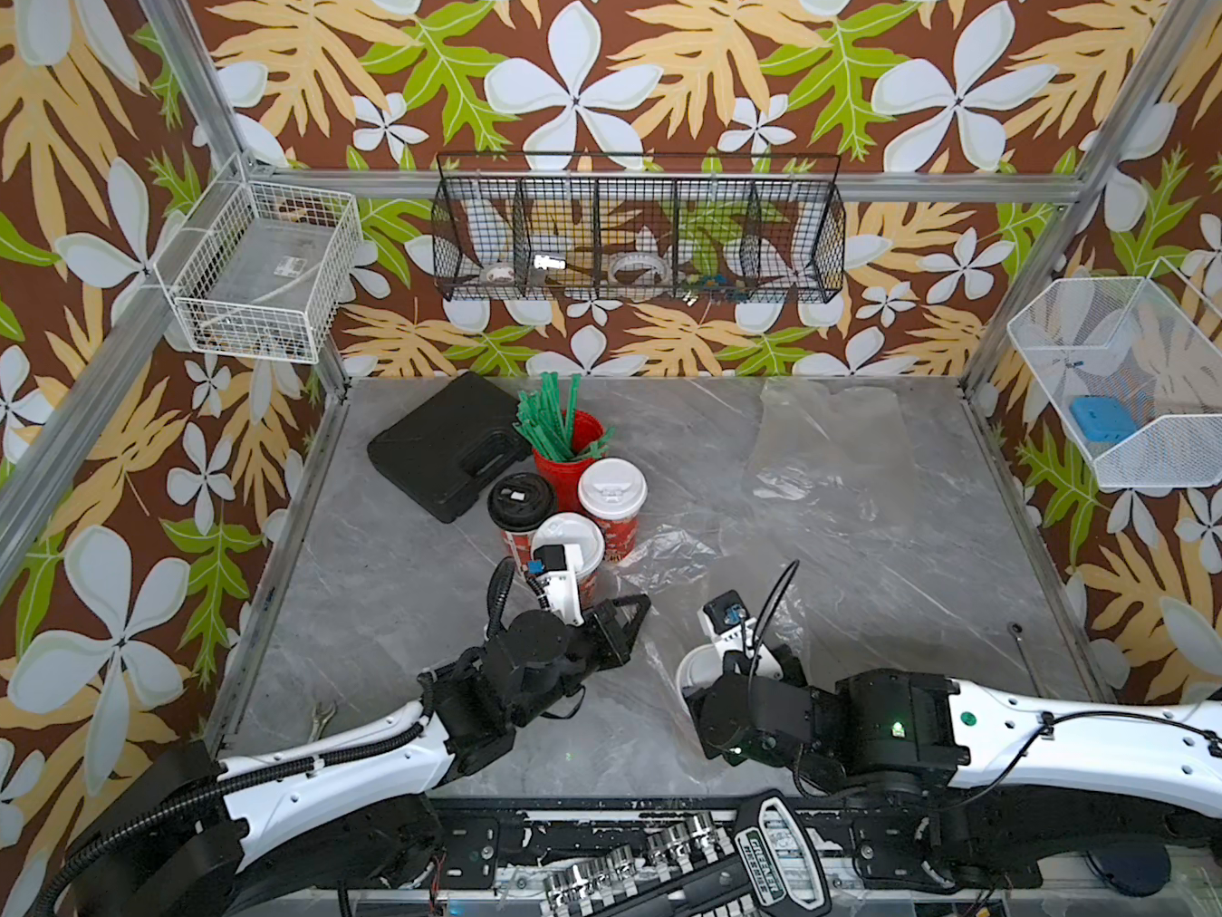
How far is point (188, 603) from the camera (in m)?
0.83
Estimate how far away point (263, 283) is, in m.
0.86
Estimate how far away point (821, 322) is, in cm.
117.5
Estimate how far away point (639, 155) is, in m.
0.93
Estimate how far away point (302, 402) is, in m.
1.15
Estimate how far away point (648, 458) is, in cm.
112.5
